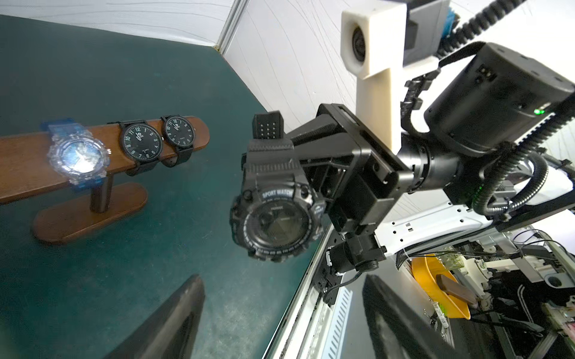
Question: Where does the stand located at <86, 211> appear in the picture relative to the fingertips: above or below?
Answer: above

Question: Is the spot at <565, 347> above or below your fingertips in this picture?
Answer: below

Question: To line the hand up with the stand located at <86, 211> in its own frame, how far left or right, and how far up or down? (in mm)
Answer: left 264 / down 77

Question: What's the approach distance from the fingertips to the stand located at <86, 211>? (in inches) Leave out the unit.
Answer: 6.2

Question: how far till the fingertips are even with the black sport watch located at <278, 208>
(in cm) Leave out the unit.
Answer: 2.2

